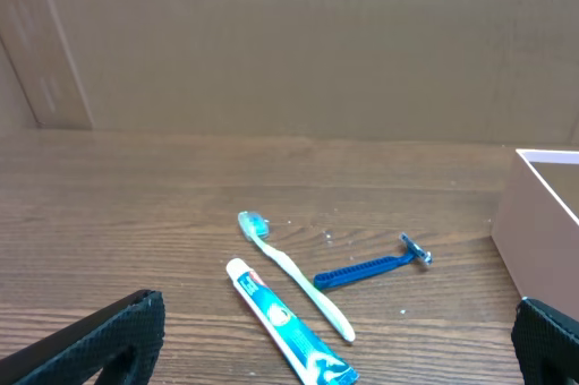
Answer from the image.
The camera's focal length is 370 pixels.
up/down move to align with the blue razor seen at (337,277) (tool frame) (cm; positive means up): -14.6
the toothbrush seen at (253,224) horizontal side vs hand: left
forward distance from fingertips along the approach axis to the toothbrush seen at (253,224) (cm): 25.4
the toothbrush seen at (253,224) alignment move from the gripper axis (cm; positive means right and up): -8.7, -13.6
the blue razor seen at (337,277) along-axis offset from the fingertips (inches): 7.2
